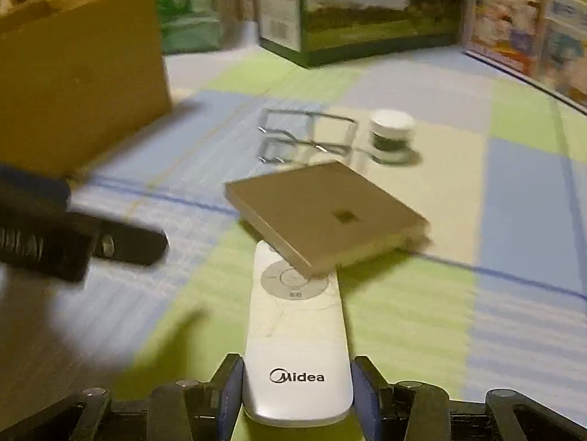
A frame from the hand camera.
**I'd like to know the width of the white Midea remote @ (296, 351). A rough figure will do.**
Around 4 centimeters, I'd say.

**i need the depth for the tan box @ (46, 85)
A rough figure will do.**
26 centimeters from the camera.

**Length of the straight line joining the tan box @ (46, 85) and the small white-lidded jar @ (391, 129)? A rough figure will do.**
It comes to 26 centimeters.

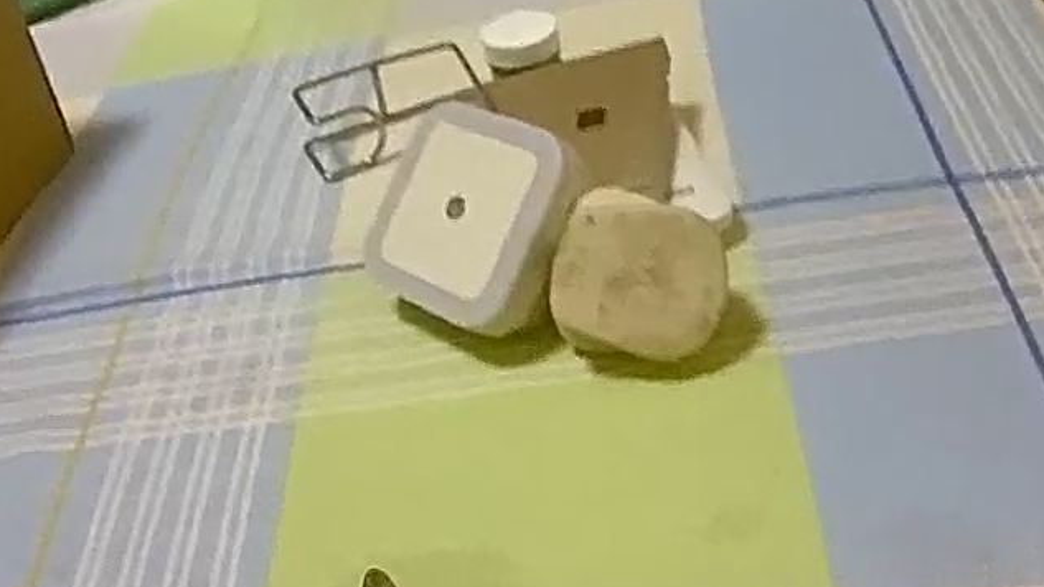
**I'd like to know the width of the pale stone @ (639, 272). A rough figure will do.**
Around 5 centimeters, I'd say.

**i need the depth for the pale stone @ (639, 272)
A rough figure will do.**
35 centimeters from the camera.

